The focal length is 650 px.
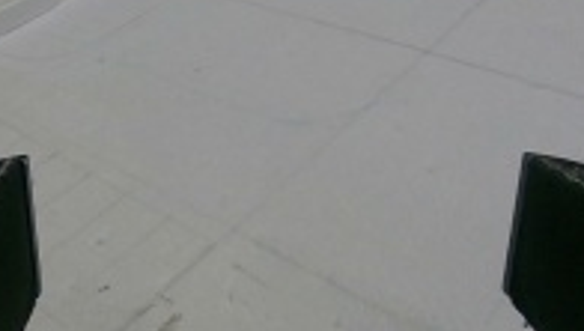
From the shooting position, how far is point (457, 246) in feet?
0.618

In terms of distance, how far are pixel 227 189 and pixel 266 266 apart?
0.118ft

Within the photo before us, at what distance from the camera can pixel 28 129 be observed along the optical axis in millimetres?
238

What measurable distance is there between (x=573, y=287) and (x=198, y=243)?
4.60 inches

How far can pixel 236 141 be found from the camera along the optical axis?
0.750ft

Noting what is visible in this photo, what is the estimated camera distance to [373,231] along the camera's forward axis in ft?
0.633

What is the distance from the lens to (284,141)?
0.748ft

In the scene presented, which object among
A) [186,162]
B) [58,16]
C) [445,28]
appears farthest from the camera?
[58,16]

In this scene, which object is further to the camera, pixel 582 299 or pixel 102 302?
pixel 102 302

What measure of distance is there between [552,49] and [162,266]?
17.9 cm

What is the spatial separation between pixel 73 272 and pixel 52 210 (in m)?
0.031

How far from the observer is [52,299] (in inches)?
6.84

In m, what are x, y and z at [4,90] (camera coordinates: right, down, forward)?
(-0.122, -0.032, 0.260)

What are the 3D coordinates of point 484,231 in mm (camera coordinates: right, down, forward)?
(53, 19, 192)

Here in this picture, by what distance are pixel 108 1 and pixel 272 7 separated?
0.086 m

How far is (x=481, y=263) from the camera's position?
0.183 metres

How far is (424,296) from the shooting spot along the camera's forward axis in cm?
17.4

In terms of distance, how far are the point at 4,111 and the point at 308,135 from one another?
123 mm

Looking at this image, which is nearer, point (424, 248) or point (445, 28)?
point (424, 248)

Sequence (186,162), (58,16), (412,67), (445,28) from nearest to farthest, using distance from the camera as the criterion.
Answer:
(186,162), (412,67), (445,28), (58,16)

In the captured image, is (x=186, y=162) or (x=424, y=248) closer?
(x=424, y=248)

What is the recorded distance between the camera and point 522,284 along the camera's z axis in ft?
0.360

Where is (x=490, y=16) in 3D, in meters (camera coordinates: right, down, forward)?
(0.083, -0.064, 0.292)
